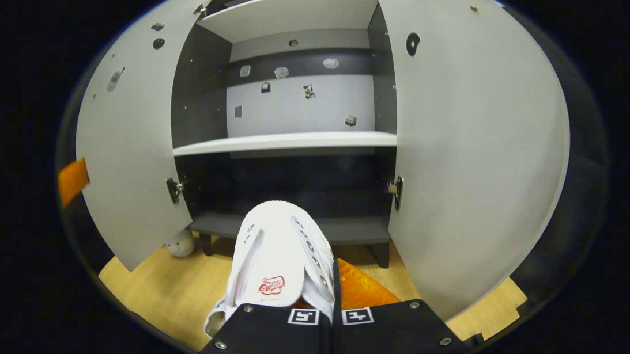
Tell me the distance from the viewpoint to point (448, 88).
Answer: ~12.4 centimetres
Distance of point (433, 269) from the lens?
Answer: ~16.3 centimetres
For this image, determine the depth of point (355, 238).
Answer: ~32.7 centimetres
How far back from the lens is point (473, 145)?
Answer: ~10.7 centimetres
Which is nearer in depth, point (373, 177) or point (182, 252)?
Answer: point (182, 252)
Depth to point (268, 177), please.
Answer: ~60.5 centimetres
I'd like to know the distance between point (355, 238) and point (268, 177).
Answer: ~38.7 centimetres
